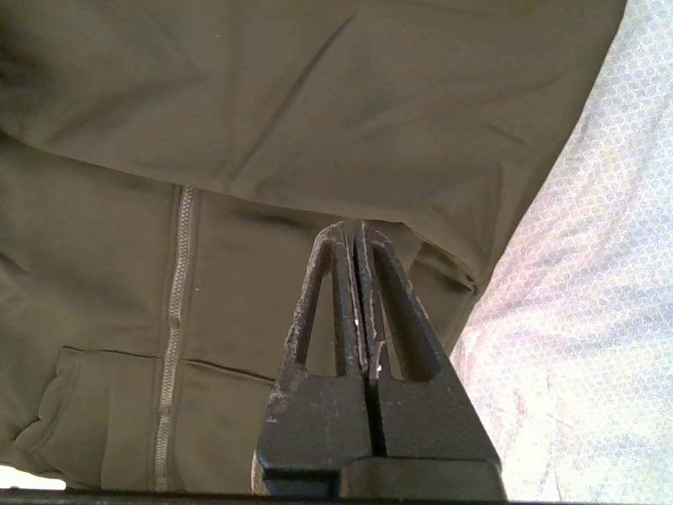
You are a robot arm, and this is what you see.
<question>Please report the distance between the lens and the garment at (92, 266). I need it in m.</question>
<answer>0.328 metres</answer>
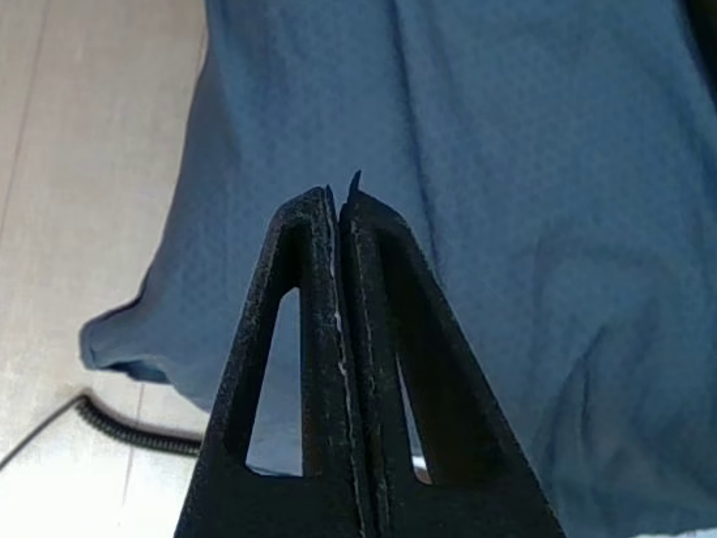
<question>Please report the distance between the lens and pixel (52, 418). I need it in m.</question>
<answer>1.025 metres</answer>
